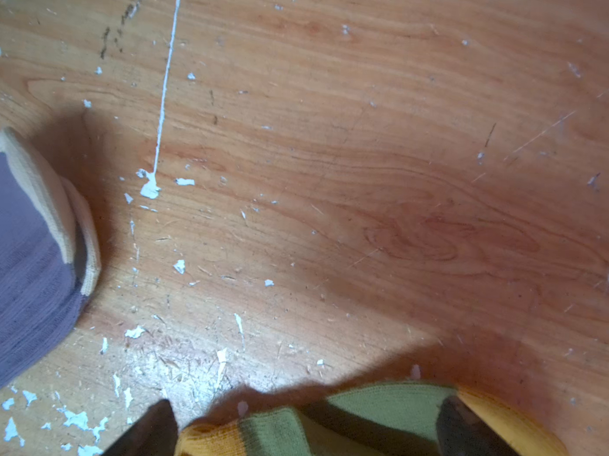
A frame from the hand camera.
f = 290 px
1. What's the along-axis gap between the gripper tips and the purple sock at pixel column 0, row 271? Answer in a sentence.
Along the tool axis, the purple sock at pixel column 0, row 271 sits beyond the tool tip by 3in.
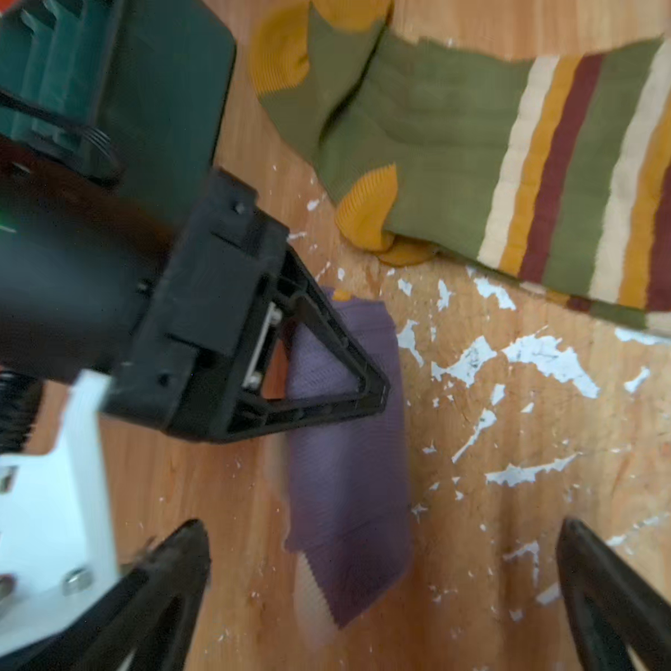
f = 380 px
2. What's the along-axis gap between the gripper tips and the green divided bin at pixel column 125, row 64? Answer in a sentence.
Along the tool axis, the green divided bin at pixel column 125, row 64 sits beyond the tool tip by 9in.
